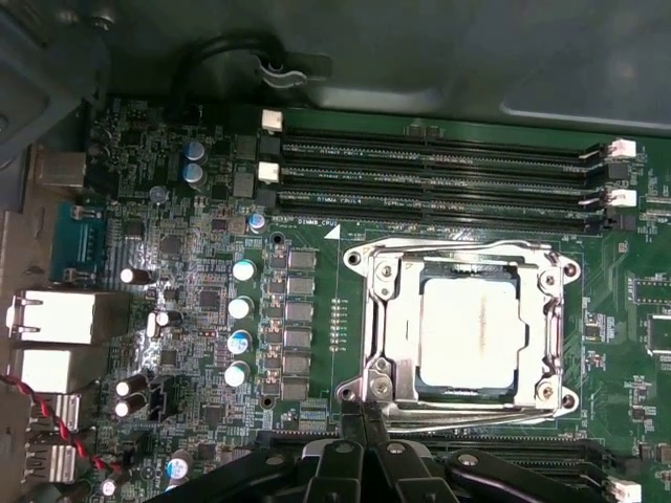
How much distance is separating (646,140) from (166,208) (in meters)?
0.21

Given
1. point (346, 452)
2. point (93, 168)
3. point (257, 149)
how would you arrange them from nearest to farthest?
point (346, 452), point (93, 168), point (257, 149)

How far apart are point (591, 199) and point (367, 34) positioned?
0.12 m

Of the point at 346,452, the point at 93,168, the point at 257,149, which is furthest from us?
the point at 257,149

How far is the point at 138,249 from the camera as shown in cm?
16.8

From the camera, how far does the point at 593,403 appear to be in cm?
17.6

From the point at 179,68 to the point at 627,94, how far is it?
0.17m

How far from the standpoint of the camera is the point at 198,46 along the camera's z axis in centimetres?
13.5

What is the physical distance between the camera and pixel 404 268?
16.8cm

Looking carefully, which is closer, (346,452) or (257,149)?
(346,452)

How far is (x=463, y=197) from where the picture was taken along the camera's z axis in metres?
0.18

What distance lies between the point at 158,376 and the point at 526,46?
176 mm

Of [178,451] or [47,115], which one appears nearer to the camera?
[47,115]

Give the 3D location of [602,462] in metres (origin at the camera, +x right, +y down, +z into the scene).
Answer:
(0.106, 0.082, 0.164)

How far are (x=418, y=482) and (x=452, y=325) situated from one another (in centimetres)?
8.5

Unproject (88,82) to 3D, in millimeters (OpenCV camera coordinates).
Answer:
(-76, -53, 126)

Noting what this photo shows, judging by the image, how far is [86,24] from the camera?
4.72 inches

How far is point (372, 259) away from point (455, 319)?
4.1 cm

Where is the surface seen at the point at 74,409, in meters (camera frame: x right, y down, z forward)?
(-0.094, 0.055, 0.147)

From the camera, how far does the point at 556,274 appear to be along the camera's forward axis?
17.2cm

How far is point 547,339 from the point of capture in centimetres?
17.1

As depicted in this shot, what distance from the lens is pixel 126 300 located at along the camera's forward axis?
0.16m

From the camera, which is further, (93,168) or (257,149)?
(257,149)
